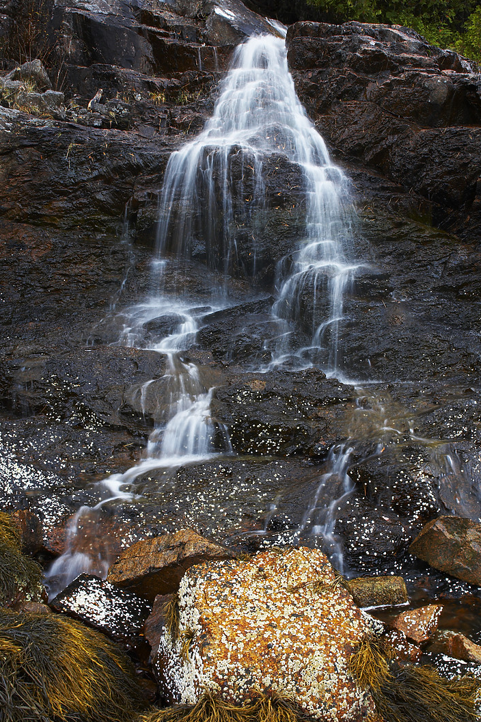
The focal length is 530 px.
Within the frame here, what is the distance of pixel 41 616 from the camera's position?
10.1 feet

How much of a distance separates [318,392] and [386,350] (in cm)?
134

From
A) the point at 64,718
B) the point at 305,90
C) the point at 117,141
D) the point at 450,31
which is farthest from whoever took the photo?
the point at 450,31

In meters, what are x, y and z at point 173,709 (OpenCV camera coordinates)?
(-0.34, 1.75, 2.72)

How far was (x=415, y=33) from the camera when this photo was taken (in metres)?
11.3

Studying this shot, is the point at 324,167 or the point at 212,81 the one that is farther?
the point at 212,81

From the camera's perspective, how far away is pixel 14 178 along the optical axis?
26.4ft

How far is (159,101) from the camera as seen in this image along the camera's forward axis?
10.5m

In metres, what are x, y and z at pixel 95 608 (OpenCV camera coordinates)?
(-0.92, 1.57, 3.44)

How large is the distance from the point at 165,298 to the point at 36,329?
197cm

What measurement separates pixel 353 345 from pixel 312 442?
2.00 metres

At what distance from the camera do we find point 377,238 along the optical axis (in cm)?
812

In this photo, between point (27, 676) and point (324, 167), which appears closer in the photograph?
point (27, 676)

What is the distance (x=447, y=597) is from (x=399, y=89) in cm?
843

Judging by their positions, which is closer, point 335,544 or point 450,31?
point 335,544

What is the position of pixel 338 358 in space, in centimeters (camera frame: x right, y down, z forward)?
(127, -3, 690)

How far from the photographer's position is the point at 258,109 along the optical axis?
34.5ft

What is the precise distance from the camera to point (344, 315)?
7.24 meters

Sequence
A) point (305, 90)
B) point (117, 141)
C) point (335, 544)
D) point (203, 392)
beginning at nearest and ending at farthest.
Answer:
point (335, 544), point (203, 392), point (117, 141), point (305, 90)

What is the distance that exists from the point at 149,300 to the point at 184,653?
19.3 feet

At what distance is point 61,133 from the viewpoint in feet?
27.4

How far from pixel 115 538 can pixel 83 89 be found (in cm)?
976

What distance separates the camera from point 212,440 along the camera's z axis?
18.4ft
